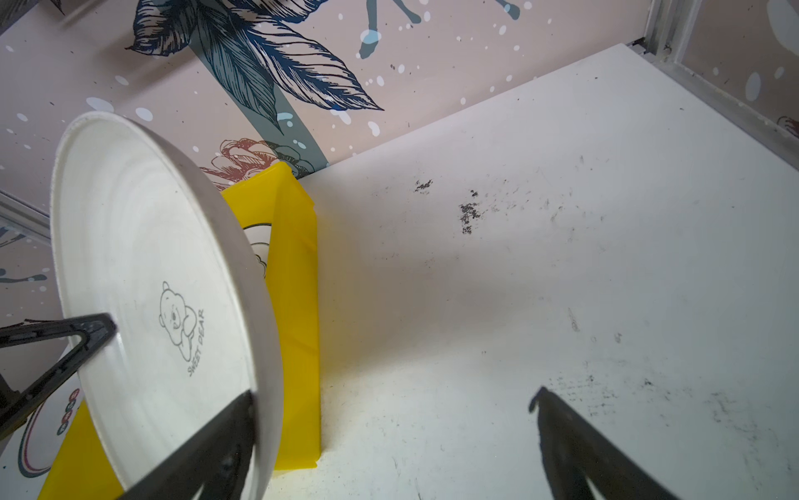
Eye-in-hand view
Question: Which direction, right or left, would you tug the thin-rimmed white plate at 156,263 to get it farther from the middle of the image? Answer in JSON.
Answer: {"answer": "left"}

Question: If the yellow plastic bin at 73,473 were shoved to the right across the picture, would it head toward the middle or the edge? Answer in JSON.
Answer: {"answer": "the middle"}

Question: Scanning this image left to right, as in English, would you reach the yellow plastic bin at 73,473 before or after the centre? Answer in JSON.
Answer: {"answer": "before"}

